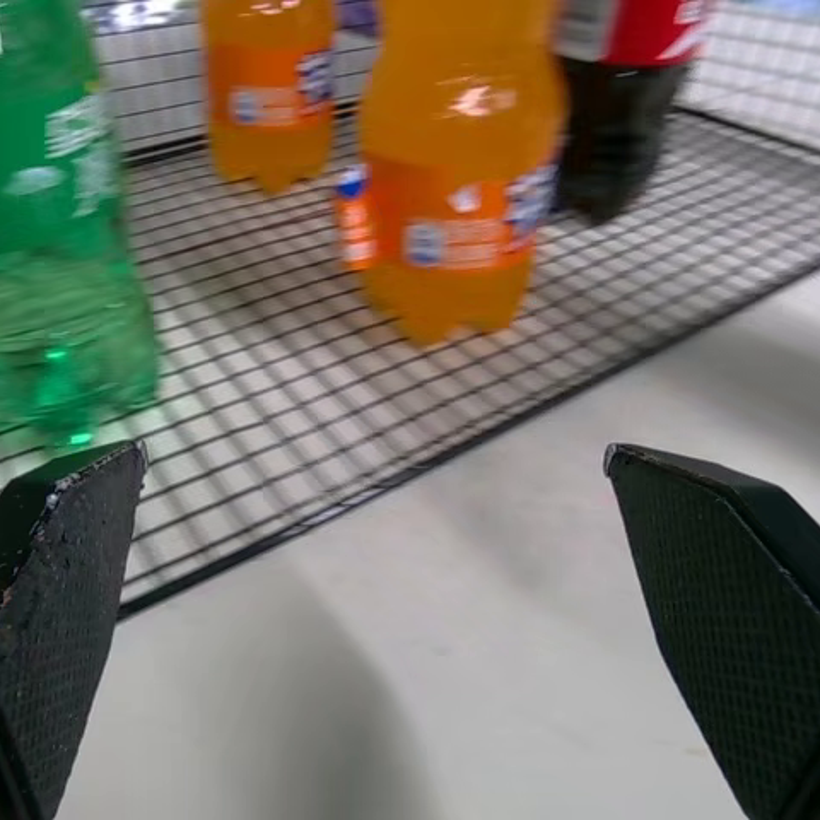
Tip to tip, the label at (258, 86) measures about 5.6 centimetres.
